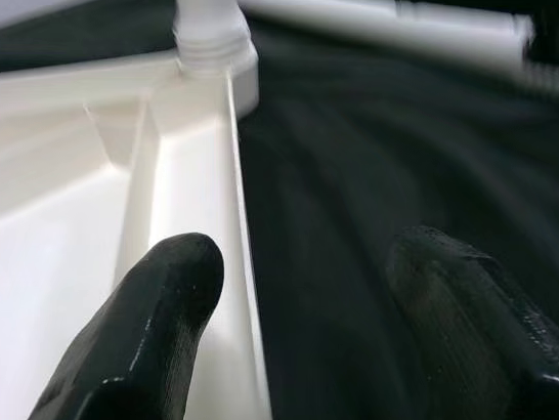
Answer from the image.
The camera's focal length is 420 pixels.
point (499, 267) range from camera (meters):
0.075
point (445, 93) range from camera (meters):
0.304
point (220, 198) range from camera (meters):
0.205
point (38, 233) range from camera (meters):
0.206
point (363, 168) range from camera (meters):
0.250
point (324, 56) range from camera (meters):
0.353
